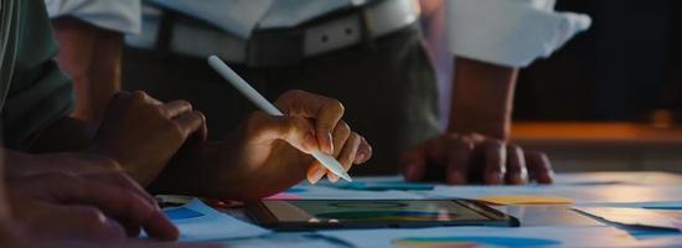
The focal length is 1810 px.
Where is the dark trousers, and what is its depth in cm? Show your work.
Location: (339, 75)
Edges: (123, 77), (435, 99)
Apparent size = sqrt((435 - 123)^2 + (99 - 77)^2) = 313 px
Real size ≈ 40.7 cm
Depth = focal length * real size / apparent size = 1810 * 40.7 / 313 = 235.4 cm
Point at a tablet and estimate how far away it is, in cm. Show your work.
Location: (375, 212)
Edges: (248, 212), (518, 222)
Apparent size = sqrt((518 - 248)^2 + (222 - 212)^2) = 270 px
Real size ≈ 22.7 cm
Depth = focal length * real size / apparent size = 1810 * 22.7 / 270 = 152.2 cm
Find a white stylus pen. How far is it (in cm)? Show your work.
Location: (270, 110)
Edges: (208, 57), (351, 180)
Apparent size = sqrt((351 - 208)^2 + (180 - 57)^2) = 189 px
Real size ≈ 17.1 cm
Depth = focal length * real size / apparent size = 1810 * 17.1 / 189 = 163.8 cm
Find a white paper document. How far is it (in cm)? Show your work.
Location: (210, 223)
Edges: (166, 215), (270, 232)
Apparent size = sqrt((270 - 166)^2 + (232 - 215)^2) = 105 px
Real size ≈ 8.5 cm
Depth = focal length * real size / apparent size = 1810 * 8.5 / 105 = 146.5 cm
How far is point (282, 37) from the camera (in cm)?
225.2
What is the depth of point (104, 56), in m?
2.210
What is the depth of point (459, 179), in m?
1.998
